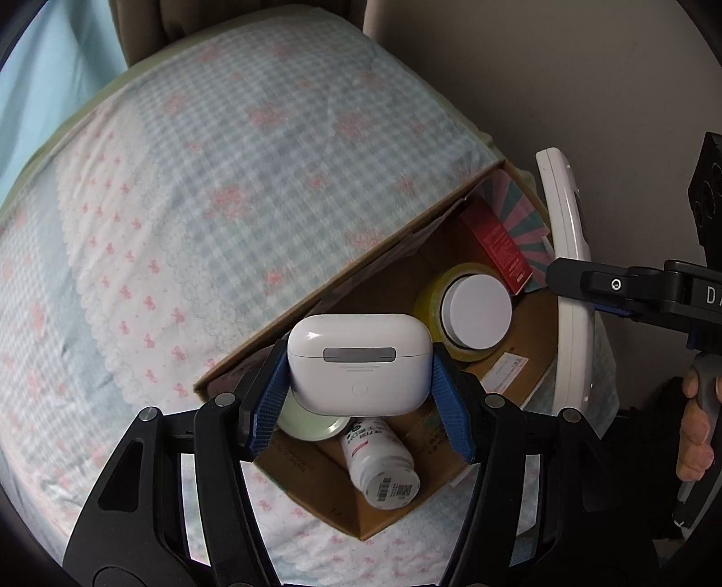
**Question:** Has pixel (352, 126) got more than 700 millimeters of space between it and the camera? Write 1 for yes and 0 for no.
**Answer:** 0

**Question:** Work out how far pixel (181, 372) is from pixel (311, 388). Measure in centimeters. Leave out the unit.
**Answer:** 21.2

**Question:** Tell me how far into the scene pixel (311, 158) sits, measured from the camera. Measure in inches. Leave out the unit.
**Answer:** 11.5

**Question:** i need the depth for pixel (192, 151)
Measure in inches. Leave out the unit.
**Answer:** 10.5

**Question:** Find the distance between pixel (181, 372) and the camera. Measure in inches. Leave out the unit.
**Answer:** 8.9

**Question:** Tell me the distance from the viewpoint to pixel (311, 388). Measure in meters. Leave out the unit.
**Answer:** 0.101

